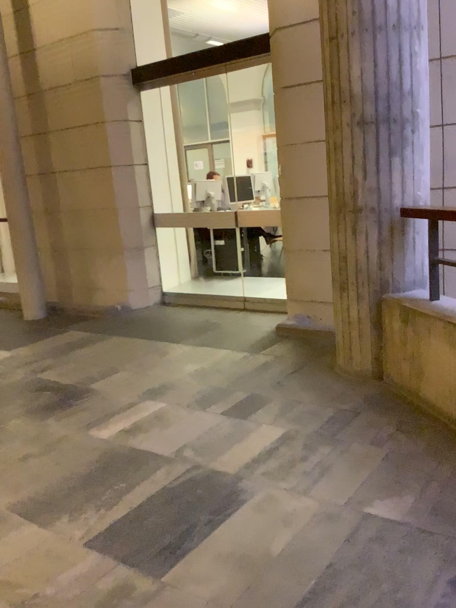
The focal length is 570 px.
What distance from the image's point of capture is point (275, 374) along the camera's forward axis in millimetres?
3412

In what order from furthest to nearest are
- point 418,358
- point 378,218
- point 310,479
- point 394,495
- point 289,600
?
point 378,218, point 418,358, point 310,479, point 394,495, point 289,600

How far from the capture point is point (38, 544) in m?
1.97

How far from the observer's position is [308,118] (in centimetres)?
404

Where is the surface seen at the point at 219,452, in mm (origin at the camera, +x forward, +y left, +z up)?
(2506, 37, -647)

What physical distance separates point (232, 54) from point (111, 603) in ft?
13.7

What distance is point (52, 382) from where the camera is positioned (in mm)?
3660

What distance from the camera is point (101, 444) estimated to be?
106 inches

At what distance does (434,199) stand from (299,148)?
41.5 inches

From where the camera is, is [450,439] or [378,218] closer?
[450,439]

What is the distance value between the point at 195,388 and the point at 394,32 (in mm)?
2142

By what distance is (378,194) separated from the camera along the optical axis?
2.90 m

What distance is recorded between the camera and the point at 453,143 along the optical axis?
351cm

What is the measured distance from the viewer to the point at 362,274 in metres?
3.02

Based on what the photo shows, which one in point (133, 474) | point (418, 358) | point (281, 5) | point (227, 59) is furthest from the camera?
point (227, 59)

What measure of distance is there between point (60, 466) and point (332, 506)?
3.96ft

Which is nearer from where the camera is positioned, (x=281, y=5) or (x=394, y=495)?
(x=394, y=495)

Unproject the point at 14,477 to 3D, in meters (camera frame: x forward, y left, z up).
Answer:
(2.47, 0.91, -0.74)

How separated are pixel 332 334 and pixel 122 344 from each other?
1577 millimetres

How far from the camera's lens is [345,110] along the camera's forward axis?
2897 millimetres

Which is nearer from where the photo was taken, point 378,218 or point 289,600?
point 289,600

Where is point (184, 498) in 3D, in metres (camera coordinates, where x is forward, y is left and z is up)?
(2.16, 0.16, -0.73)

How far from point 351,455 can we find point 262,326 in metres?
2.25
